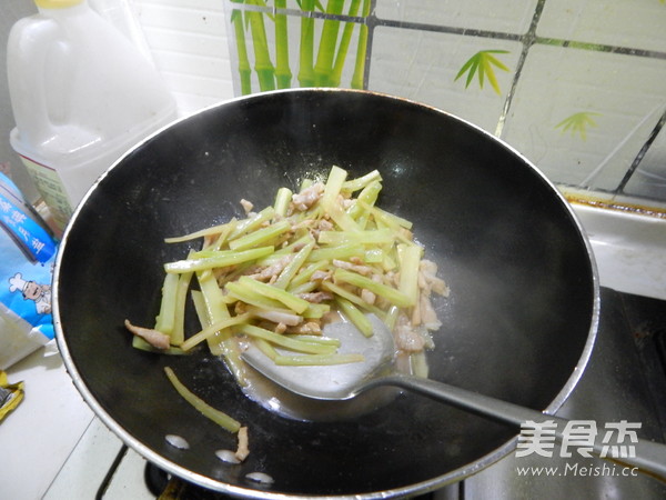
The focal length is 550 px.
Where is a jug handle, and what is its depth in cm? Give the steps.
Position in the image: (32, 77)
Endpoints: (30, 143), (33, 18)
Apparent size = √((33 − 30)² + (143 − 18)²) = 125 px
Actual size ≈ 9.3 cm
Distance = focal length × actual size / apparent size = 550 × 9.3 / 125 = 40.9 cm
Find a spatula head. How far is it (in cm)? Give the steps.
Position in the image: (335, 372)
Endpoints: (269, 378), (394, 349)
Apparent size = √((394 − 269)² + (378 − 349)²) = 128 px
Actual size ≈ 8.2 cm
Distance = focal length × actual size / apparent size = 550 × 8.2 / 128 = 35.2 cm
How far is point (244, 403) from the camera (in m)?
0.345
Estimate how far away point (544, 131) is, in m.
0.444
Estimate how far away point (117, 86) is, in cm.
45.6
